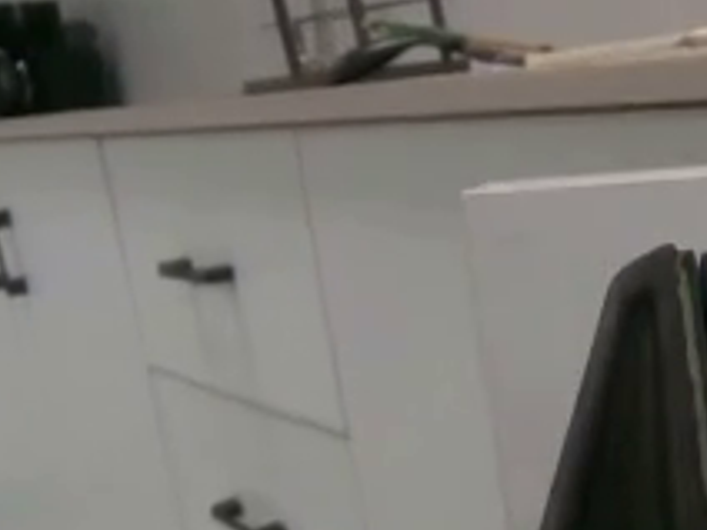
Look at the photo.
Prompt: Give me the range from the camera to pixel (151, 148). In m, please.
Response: 0.989 meters

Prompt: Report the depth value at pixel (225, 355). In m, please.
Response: 0.942 meters

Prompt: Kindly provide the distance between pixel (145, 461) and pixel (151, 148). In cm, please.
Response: 35.2 centimeters

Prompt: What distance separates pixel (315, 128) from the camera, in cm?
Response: 73.7 centimeters

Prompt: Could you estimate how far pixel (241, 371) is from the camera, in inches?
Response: 36.3 inches

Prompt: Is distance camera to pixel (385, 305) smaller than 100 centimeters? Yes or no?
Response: yes

